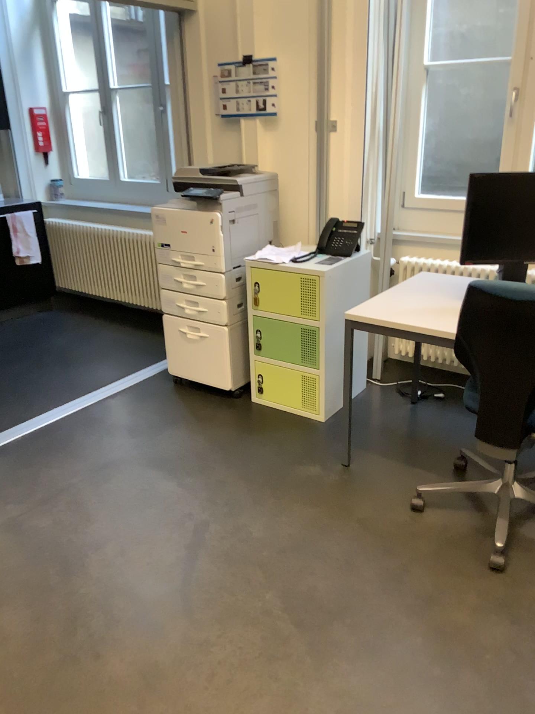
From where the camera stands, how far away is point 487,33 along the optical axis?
304 centimetres

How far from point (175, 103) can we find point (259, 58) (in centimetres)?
68

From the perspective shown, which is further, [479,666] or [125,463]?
[125,463]

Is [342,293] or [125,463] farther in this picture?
[342,293]

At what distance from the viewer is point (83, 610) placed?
1917mm

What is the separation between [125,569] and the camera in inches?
82.5

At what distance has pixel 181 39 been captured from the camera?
11.8 feet

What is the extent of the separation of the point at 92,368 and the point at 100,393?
43 cm

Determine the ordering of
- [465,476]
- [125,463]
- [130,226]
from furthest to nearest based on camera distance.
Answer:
[130,226]
[125,463]
[465,476]

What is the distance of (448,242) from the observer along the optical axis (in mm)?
3422

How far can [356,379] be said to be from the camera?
3273 millimetres

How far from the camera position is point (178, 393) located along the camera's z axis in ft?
11.3

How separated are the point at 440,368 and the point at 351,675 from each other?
228 centimetres

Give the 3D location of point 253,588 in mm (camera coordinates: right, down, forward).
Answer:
(-43, 807, 1995)

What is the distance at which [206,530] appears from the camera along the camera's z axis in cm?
230

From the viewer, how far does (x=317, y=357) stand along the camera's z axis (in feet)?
9.66

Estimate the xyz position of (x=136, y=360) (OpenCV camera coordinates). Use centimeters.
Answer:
(-86, 7, 393)

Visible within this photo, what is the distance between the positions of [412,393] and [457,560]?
1.38m

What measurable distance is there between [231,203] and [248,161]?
2.06 feet

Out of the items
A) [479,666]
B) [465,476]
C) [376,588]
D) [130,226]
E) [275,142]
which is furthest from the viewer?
[130,226]

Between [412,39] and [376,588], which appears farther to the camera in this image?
[412,39]

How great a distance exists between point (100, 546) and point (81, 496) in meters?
0.37

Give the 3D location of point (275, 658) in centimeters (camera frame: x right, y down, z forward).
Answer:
(3, 90, 173)
